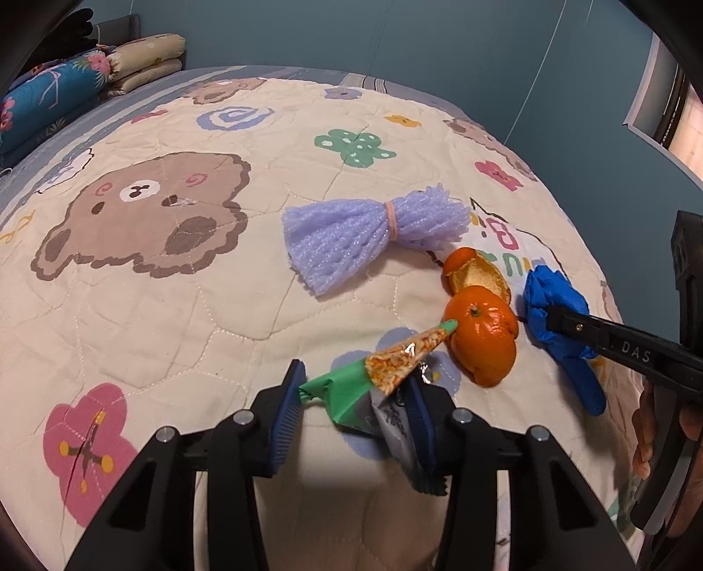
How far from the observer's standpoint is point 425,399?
0.271ft

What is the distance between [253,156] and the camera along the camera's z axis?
9.42 inches

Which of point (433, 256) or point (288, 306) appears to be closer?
point (288, 306)

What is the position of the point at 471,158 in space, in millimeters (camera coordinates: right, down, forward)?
(182, -212, 341)

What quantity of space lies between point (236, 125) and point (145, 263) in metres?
0.25

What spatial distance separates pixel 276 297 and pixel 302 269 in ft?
0.07

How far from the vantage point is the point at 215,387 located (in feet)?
0.37

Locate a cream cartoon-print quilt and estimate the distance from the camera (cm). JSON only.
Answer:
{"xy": [154, 308], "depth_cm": 12.8}

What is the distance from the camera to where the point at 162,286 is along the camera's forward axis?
138mm

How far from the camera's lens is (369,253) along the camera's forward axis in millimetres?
162

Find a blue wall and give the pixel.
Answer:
[593, 132]

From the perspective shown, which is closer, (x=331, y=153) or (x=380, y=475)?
(x=380, y=475)

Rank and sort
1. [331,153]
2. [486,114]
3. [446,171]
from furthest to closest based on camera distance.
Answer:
[486,114], [446,171], [331,153]

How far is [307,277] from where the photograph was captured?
155mm

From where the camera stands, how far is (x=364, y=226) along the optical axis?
0.527ft

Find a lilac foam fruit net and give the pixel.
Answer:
(369,233)

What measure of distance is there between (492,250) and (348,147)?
0.644 ft

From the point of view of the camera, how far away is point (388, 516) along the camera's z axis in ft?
0.29

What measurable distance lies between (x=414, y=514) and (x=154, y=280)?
196mm

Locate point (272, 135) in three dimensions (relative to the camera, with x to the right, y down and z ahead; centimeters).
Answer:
(-9.4, -19.5, 27.1)
